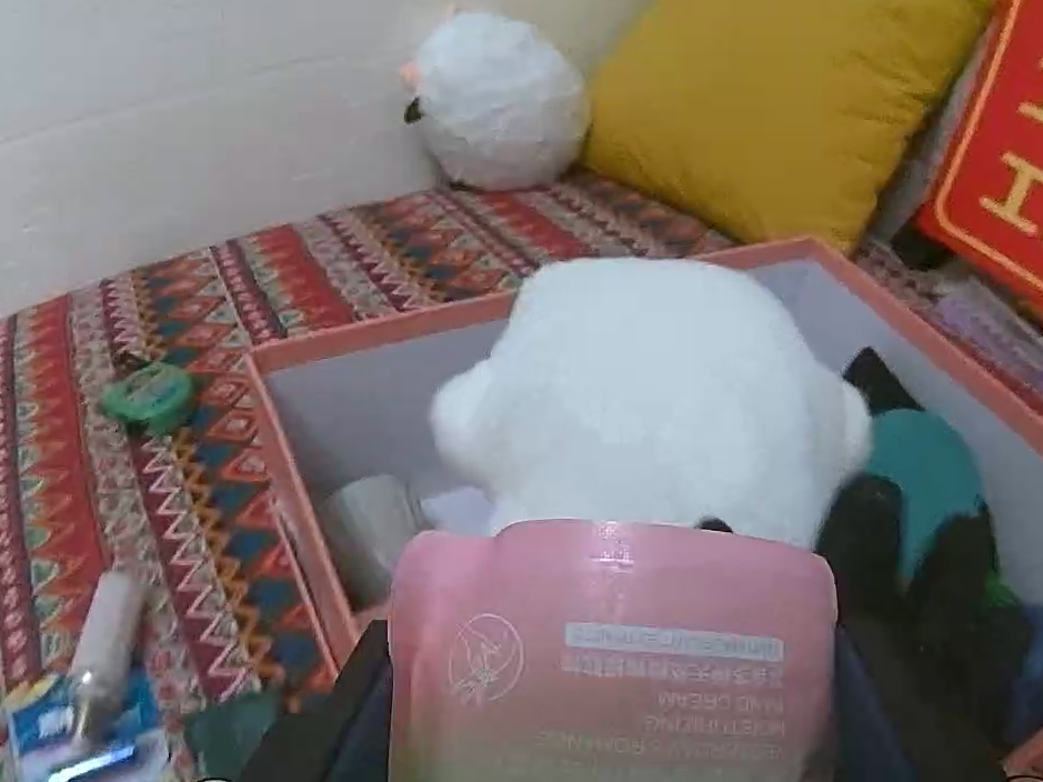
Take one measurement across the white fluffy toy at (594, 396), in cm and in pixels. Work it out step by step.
Physical size: about 17.1 cm
Endpoints: (441, 389), (867, 410)
Size in the image = sqrt((867 - 441)^2 + (410 - 389)^2) = 427 px
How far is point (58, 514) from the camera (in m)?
0.403
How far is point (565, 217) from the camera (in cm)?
74.8
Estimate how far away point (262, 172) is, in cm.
70.7
